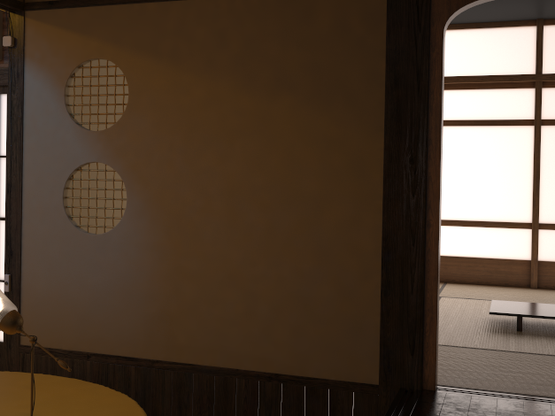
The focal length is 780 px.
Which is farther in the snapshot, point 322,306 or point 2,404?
point 322,306

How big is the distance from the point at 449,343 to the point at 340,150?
1729 mm

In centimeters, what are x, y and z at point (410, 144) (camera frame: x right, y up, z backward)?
(65, 31, -394)

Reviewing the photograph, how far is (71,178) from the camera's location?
4.54 metres

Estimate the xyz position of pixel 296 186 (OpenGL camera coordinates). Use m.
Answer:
(0.10, 0.11, -4.12)

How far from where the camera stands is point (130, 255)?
4406 mm

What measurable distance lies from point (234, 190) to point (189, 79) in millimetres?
664

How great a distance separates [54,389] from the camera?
280 centimetres

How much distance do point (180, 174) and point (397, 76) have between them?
128 cm

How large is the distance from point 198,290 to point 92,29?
5.31 ft

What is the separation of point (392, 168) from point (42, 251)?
6.92 feet

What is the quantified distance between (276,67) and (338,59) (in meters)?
0.33

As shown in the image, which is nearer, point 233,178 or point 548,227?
point 233,178

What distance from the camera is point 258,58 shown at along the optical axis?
4.15 metres

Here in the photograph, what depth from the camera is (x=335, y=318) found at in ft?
13.4

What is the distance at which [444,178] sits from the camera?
12092 mm

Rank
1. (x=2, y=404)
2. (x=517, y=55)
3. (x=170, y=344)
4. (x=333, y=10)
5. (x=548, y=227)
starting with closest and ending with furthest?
(x=2, y=404), (x=333, y=10), (x=170, y=344), (x=548, y=227), (x=517, y=55)

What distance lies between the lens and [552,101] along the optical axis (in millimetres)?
11788

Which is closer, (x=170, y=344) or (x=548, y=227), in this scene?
(x=170, y=344)

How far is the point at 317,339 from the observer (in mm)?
4115

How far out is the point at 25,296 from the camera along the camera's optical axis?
182 inches

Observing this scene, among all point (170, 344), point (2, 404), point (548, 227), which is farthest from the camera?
point (548, 227)

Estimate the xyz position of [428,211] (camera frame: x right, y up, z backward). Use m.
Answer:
(0.74, -0.02, -3.93)
